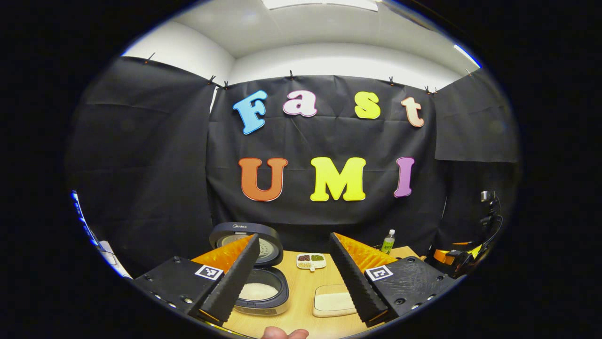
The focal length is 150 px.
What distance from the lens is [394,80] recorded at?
0.831 meters

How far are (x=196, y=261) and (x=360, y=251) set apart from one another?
0.418ft

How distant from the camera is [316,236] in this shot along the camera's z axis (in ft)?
2.690

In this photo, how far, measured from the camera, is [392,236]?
559 millimetres

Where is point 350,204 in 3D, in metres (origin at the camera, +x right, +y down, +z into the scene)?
(0.296, 0.216, 0.826)

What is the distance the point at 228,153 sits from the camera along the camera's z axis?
2.920ft

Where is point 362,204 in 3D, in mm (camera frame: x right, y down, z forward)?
(372, 216, 810)

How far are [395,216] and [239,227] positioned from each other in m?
0.887

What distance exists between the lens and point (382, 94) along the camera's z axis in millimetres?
796

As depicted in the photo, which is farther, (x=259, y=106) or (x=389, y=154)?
(x=259, y=106)

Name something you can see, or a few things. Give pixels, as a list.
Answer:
- dark round rice cooker [256,278]
- light wooden desk [301,301]

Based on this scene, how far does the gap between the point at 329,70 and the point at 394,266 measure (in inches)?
51.40

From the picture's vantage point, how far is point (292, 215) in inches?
33.14

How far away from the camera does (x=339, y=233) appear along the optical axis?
815mm

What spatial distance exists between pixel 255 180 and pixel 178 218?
0.560 m

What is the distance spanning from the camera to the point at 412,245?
2.196 feet
